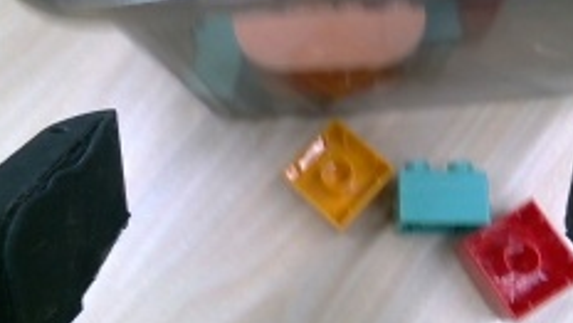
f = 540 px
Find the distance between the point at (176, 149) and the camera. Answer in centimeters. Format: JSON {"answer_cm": 24.2}
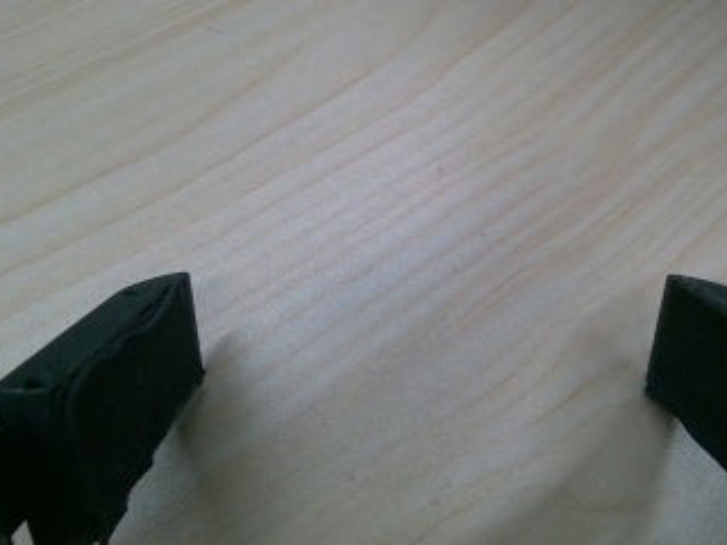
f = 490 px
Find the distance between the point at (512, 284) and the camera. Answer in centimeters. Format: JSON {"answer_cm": 10.6}
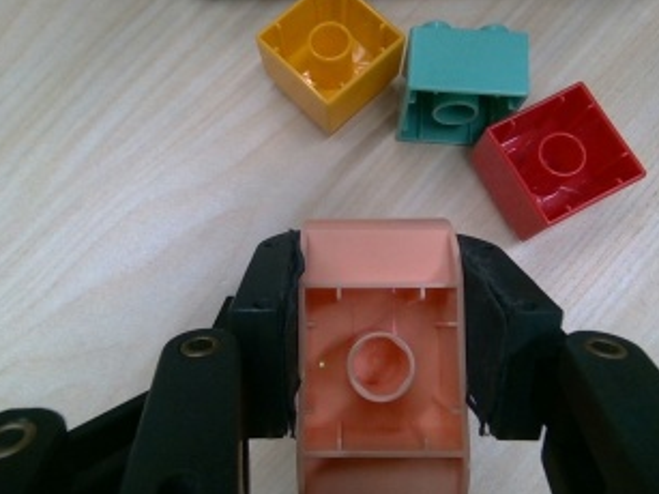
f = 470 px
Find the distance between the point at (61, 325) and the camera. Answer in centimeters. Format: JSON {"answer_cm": 14.4}
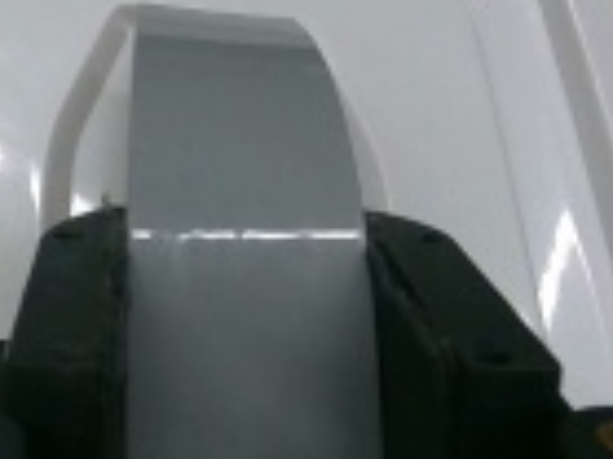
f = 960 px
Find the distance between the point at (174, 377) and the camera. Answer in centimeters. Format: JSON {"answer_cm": 9.1}
